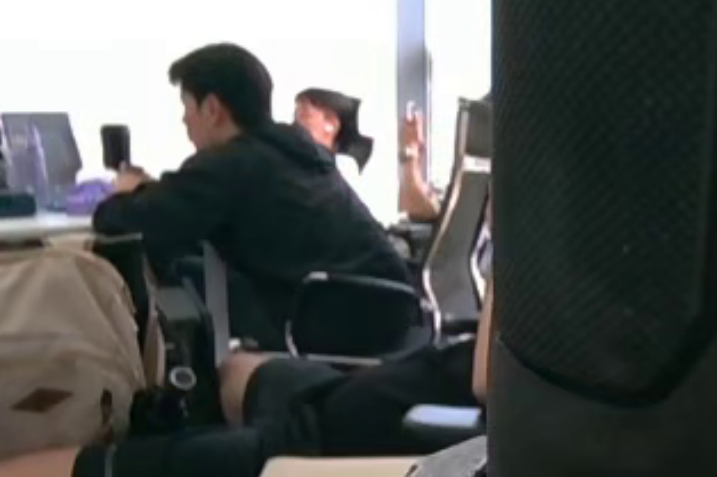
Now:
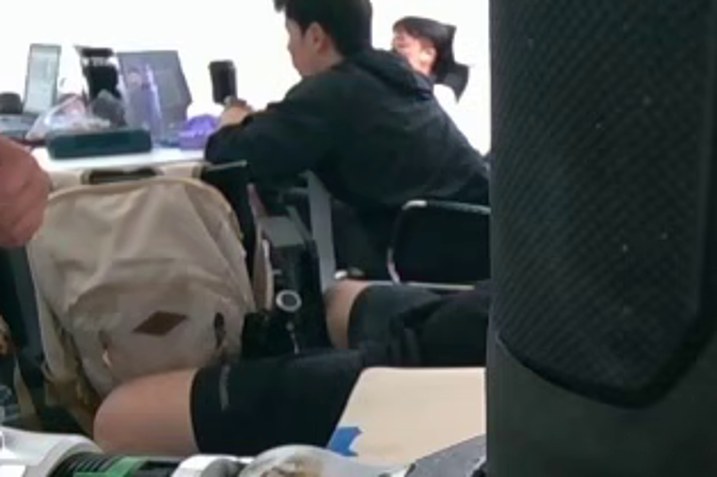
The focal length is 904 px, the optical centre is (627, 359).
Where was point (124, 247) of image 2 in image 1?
[5, 321]
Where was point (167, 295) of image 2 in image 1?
[51, 371]
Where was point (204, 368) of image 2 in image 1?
[88, 447]
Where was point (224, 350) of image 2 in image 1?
[111, 428]
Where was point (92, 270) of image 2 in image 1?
out of view
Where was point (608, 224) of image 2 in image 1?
on the gripper
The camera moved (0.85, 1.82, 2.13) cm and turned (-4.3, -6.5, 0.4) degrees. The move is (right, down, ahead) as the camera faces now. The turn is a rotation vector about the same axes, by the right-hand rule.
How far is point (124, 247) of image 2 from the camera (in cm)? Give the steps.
Match in image 1: (5, 321)
Lens distortion: too large to triangulate
Depth by eye ≈ 116.3 cm
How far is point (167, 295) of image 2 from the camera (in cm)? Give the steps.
Match in image 1: (51, 371)
Lens distortion: too large to triangulate
Depth by eye ≈ 120.4 cm
